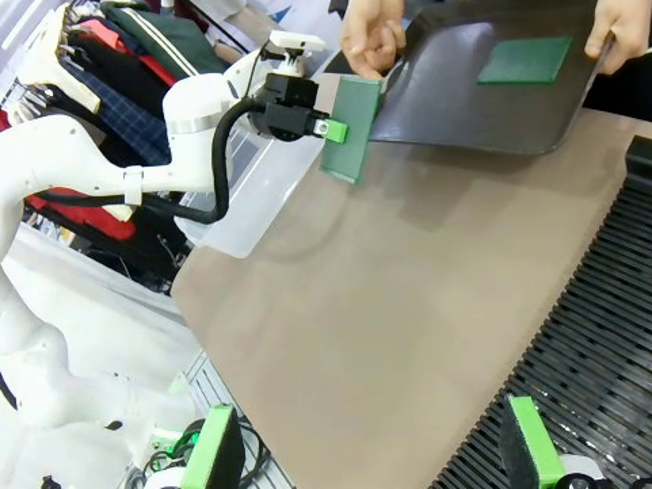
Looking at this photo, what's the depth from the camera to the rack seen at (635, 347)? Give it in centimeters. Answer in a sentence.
The distance from the camera to the rack seen at (635, 347) is 35.8 cm.

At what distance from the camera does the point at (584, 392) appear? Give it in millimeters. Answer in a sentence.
The estimated depth of the point at (584, 392) from the camera is 371 mm.

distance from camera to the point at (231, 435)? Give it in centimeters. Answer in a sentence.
Seen from the camera, the point at (231, 435) lies at a depth of 12.8 cm.

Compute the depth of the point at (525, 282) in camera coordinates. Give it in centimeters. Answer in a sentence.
From where the picture was taken, the point at (525, 282) is about 49.1 cm away.

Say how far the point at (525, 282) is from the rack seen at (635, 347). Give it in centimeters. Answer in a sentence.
The 3D distance between the point at (525, 282) and the rack seen at (635, 347) comes to 15.2 cm.

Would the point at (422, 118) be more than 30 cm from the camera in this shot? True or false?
True

